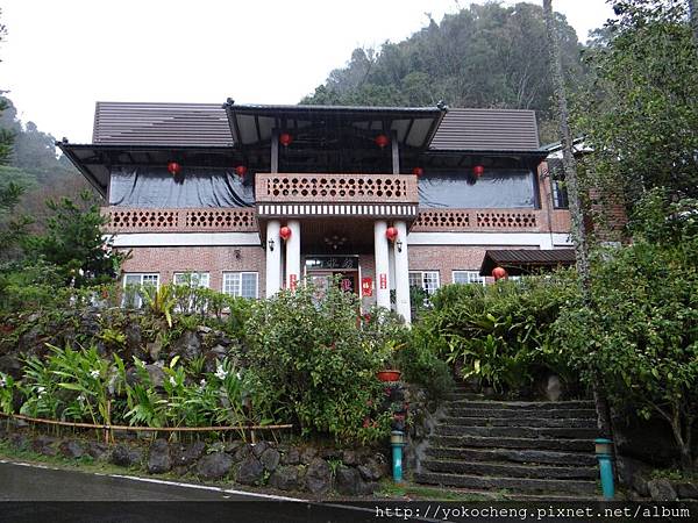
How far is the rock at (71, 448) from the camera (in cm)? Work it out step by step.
Endpoints: (60, 450), (85, 450)
Physical size ≈ 37.1 cm
Size in pixels = 85 - 60 = 25 px
Focal length ≈ 530 px
Depth = focal length * physical size / size in pixels = 530 * 37.1 / 25 = 786.5 cm
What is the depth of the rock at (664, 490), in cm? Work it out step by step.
Endpoints: (647, 489), (675, 489)
Physical size ≈ 33.0 cm
Size in pixels = 675 - 647 = 28 px
Depth = focal length * physical size / size in pixels = 530 * 33.0 / 28 = 624.6 cm
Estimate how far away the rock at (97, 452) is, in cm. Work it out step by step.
Endpoints: (87, 451), (109, 451)
Physical size ≈ 32.1 cm
Size in pixels = 109 - 87 = 22 px
Depth = focal length * physical size / size in pixels = 530 * 32.1 / 22 = 773.3 cm
